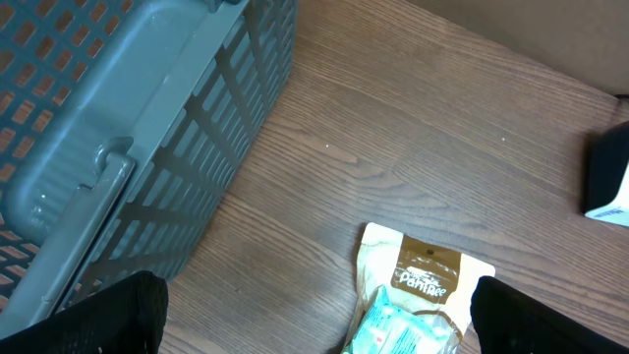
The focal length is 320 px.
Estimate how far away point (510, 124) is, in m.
0.436
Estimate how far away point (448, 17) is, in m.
0.469
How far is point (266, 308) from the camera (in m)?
0.384
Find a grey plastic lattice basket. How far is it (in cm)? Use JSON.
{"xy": [142, 82], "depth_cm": 41.9}
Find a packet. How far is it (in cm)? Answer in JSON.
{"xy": [418, 276], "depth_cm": 35.0}
